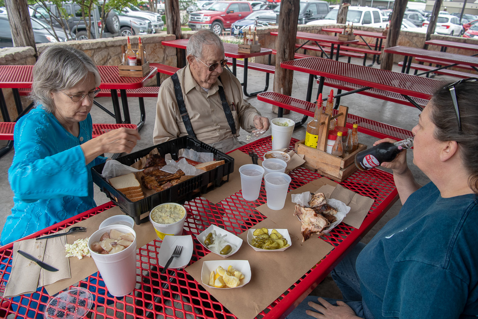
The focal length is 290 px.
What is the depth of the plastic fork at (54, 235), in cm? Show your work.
Edge pixels: (36, 237), (86, 228)
True size ≈ 23.2 cm
Size in the image = sqrt((86 - 36)^2 + (237 - 228)^2) = 51 px
Depth = focal length * true size / size in the image = 290 * 23.2 / 51 = 131.9 cm
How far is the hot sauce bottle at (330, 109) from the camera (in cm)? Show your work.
Edge pixels: (330, 92), (333, 129)
True size ≈ 25.1 cm
Size in the image = sqrt((333 - 330)^2 + (129 - 92)^2) = 37 px
Depth = focal length * true size / size in the image = 290 * 25.1 / 37 = 196.7 cm
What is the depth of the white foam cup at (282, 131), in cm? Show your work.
Edge pixels: (279, 117), (279, 149)
True size ≈ 22.8 cm
Size in the image = 149 - 117 = 32 px
Depth = focal length * true size / size in the image = 290 * 22.8 / 32 = 206.6 cm
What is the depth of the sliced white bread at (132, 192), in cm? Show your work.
Edge pixels: (122, 192), (141, 189)
True size ≈ 10.0 cm
Size in the image = sqrt((141 - 122)^2 + (192 - 189)^2) = 19 px
Depth = focal length * true size / size in the image = 290 * 10.0 / 19 = 152.6 cm
